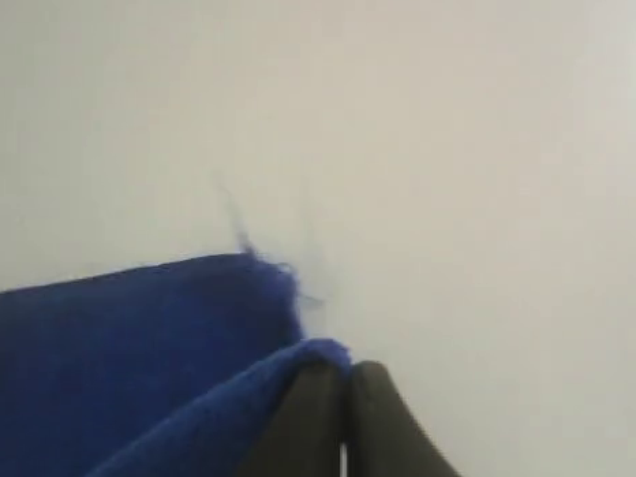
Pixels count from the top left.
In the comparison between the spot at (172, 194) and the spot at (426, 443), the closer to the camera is the spot at (426, 443).
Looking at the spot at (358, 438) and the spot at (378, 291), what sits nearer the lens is the spot at (358, 438).
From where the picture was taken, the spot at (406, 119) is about 26.4 centimetres away.
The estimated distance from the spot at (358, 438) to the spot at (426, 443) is 0.9 centimetres.
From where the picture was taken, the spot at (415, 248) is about 24.7 centimetres away.
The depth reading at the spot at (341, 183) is 26.2 centimetres.
